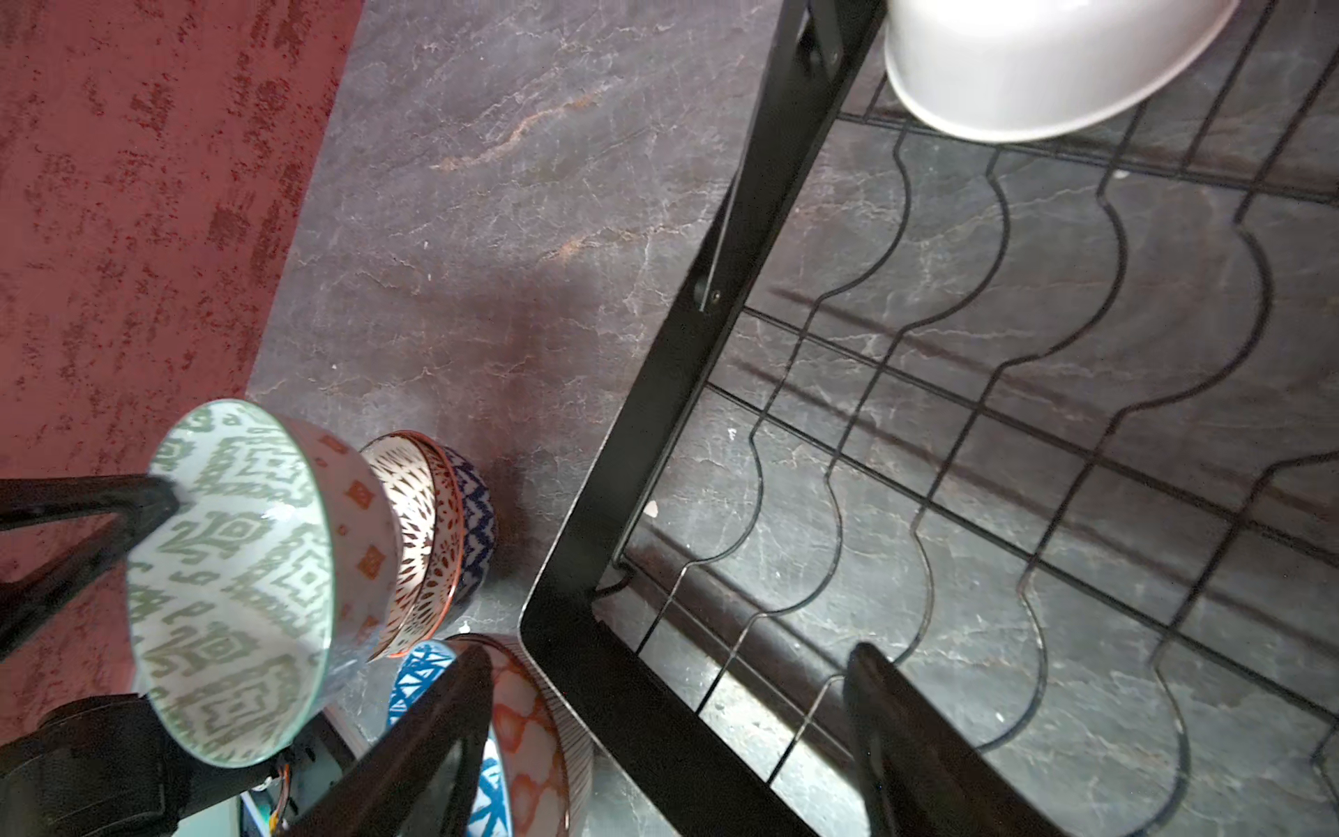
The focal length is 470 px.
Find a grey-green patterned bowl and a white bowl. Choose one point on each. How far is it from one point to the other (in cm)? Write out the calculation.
Grey-green patterned bowl: at (262, 579), depth ≈ 20.9 cm
White bowl: at (1001, 71), depth ≈ 15.2 cm
Offset in the image plane ≈ 33.6 cm
Depth offset = 20.9 - 15.2 = 5.7 cm
Distance = √(offset in the image plane² + depth offset²) = √(33.6² + 5.7²) = 34.1 cm
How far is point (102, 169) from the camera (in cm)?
42.9
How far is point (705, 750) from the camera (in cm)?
19.2
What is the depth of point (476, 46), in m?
0.394
